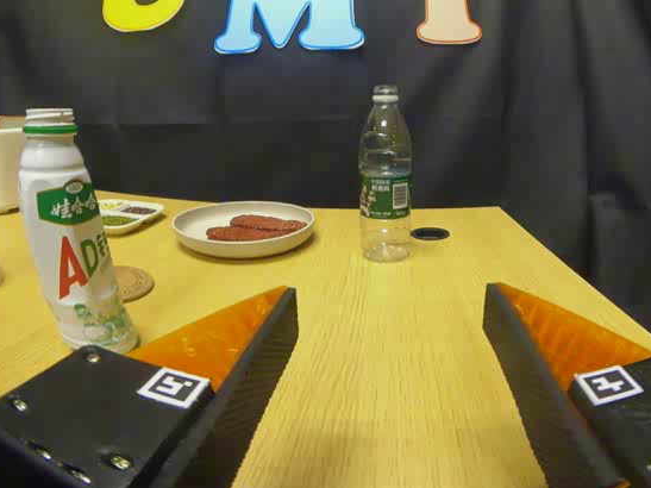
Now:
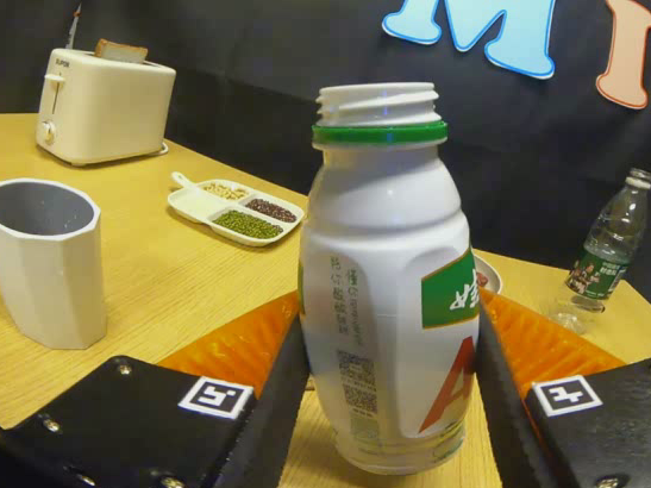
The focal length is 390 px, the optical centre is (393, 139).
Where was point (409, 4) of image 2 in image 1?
[232, 23]
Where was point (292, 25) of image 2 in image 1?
[154, 74]
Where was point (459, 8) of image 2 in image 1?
[272, 13]
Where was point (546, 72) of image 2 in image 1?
[357, 40]
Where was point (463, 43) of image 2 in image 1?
[280, 41]
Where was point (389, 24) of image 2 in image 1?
[220, 45]
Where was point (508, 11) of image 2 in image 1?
[313, 0]
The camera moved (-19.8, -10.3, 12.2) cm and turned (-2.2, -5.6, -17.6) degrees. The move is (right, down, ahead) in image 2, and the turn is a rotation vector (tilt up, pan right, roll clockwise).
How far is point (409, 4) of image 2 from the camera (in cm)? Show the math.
In image 1: (232, 23)
Lens distortion: too large to triangulate
Depth ~ 65.1 cm
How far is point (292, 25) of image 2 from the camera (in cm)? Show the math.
In image 1: (154, 74)
Lens distortion: too large to triangulate
Depth ~ 66.0 cm
